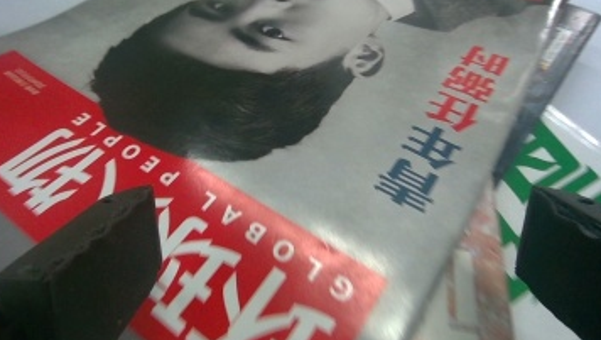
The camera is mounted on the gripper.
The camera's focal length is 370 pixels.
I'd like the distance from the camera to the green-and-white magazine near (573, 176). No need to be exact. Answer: Looks like 14cm.
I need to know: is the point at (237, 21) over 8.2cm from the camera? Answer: yes
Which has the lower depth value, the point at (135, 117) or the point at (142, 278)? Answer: The point at (142, 278) is closer.
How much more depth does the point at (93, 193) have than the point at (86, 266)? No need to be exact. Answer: The point at (93, 193) sits 6cm further back.
